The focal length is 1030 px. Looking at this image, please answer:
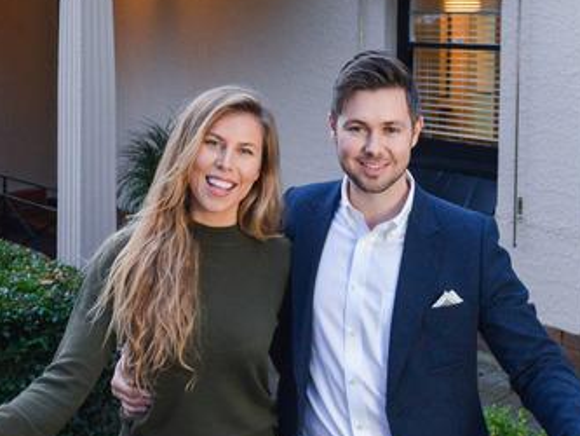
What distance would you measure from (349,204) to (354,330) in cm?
32

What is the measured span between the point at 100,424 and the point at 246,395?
104 inches

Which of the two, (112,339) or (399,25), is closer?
(112,339)

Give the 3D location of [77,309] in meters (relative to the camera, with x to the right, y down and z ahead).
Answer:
(-0.51, 0.22, 2.50)

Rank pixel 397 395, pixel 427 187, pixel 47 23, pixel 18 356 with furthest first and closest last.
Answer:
pixel 47 23, pixel 427 187, pixel 18 356, pixel 397 395

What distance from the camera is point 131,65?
10390 mm

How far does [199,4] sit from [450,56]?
2.74 metres

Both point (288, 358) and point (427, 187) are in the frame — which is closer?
point (288, 358)

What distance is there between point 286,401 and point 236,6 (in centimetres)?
702

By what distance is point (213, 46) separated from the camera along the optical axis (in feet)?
31.2

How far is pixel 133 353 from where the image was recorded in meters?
2.46

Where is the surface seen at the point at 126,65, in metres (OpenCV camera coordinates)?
(-1.64, -1.53, 10.45)

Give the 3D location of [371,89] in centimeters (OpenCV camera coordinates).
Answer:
(19, -30, 240)

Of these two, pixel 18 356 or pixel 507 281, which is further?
pixel 18 356

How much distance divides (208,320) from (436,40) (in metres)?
5.78

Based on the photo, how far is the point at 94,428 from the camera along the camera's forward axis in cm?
498

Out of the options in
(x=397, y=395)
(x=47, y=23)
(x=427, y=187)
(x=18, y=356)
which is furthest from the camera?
(x=47, y=23)

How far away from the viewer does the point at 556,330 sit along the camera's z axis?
277 inches

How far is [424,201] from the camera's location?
255 centimetres

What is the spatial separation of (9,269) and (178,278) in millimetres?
3580

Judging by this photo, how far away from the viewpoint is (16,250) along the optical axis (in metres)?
6.41

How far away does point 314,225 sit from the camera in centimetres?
260

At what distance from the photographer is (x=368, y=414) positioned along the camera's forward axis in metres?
2.45
